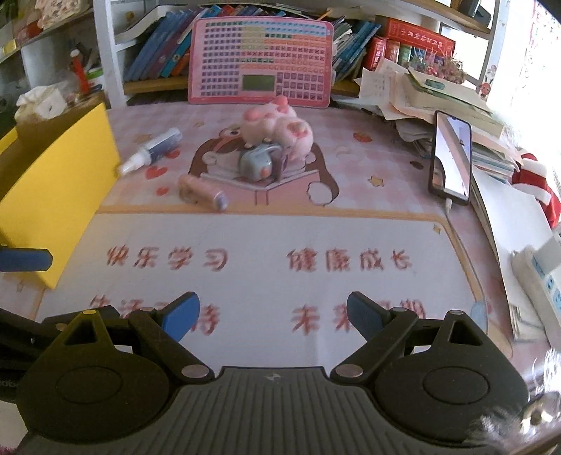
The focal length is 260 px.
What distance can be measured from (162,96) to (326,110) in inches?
16.35

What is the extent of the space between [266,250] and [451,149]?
33.8cm

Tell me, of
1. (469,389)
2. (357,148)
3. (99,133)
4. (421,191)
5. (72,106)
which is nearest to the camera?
(469,389)

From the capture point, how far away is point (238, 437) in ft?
0.12

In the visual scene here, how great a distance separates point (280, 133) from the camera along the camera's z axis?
0.33 m

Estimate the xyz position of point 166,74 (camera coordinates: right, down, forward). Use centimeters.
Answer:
(-27.5, -42.2, 56.2)

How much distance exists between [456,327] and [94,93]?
2.723 feet

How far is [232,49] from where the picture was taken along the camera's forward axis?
47.1 cm

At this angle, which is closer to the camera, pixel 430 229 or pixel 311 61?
pixel 430 229

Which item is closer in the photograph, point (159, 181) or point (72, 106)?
point (159, 181)

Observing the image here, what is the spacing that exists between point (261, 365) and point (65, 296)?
0.22 meters

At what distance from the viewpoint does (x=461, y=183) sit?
1.052ft

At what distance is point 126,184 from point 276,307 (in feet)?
0.89

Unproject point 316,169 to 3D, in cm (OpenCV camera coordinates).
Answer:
(6.5, -9.3, 36.9)

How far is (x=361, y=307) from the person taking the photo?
0.373 feet

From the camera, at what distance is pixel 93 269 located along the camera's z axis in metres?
0.24

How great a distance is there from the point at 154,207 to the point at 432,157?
0.41m

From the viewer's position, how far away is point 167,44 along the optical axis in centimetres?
50.3

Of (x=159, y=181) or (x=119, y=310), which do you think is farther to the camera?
(x=159, y=181)

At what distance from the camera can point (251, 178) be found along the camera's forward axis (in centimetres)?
33.1

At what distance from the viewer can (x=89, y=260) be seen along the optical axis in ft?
0.80

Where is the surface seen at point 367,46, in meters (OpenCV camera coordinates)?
(0.239, -0.465, 0.496)

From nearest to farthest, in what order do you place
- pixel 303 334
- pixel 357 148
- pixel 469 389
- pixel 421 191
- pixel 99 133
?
pixel 469 389, pixel 303 334, pixel 99 133, pixel 421 191, pixel 357 148
